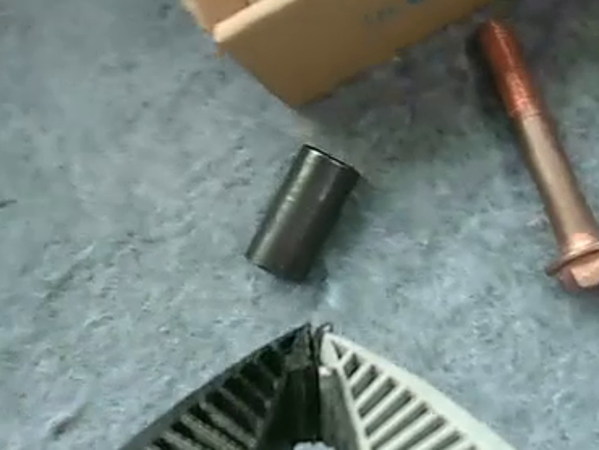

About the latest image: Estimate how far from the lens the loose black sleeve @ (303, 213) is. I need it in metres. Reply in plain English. From the lens, the loose black sleeve @ (303, 213) is about 0.190 metres away.
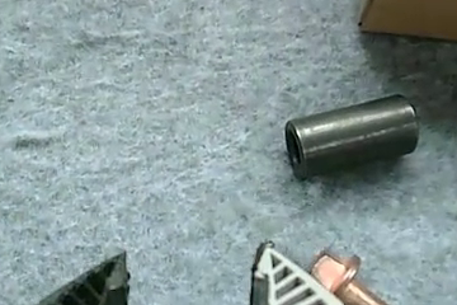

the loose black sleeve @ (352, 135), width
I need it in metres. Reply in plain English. Edge to edge, the loose black sleeve @ (352, 135) spans 0.017 metres.
